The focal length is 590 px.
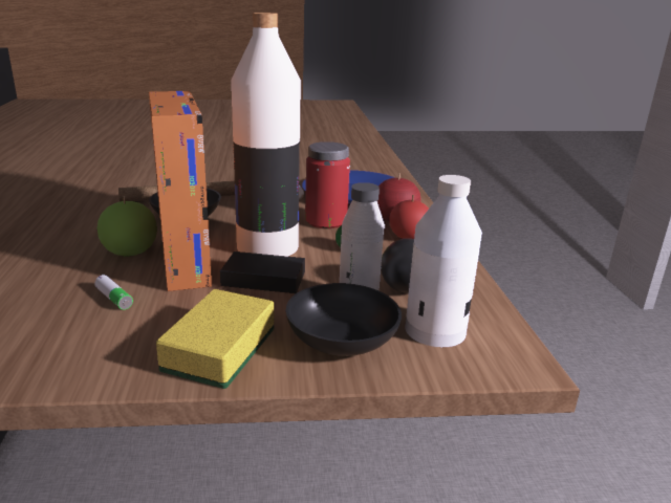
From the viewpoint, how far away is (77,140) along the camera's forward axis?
1339 mm

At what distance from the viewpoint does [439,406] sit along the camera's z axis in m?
0.56

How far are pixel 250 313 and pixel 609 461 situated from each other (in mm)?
1518

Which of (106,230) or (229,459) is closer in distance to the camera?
(106,230)

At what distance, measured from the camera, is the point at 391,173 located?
1.18 m

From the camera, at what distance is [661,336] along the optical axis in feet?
7.71

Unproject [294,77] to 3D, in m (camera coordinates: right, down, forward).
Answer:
(-0.051, -0.216, 0.724)

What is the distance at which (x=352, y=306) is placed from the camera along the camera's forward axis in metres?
0.66

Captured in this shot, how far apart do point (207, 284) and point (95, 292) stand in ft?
0.44

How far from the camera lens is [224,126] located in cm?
151.8

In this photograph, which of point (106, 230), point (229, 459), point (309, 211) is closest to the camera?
point (106, 230)

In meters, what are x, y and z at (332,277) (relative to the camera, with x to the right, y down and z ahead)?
(-0.003, 0.033, 0.758)

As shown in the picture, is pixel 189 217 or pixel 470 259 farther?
pixel 189 217

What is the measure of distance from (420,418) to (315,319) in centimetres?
131.0

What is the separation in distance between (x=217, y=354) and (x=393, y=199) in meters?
0.45

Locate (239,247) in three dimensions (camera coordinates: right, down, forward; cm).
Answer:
(-13.4, -0.5, 81.3)

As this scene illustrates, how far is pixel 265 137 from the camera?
728 millimetres

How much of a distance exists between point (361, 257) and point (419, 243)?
0.269 ft

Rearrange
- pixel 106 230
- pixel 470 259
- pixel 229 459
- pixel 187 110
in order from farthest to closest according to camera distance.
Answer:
pixel 229 459 → pixel 106 230 → pixel 187 110 → pixel 470 259

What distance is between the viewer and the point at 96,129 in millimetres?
1447

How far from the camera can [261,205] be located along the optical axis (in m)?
0.77

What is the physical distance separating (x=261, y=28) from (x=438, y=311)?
1.296 ft

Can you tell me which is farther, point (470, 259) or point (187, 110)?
point (187, 110)
